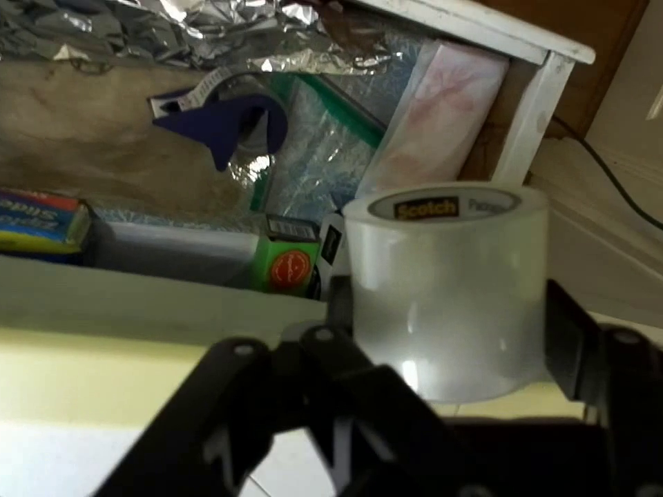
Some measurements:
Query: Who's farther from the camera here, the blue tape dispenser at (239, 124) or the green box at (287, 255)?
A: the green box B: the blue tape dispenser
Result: A
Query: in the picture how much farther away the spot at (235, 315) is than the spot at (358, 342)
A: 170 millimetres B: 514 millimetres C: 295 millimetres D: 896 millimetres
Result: A
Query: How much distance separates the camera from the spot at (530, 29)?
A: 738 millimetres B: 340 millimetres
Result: B
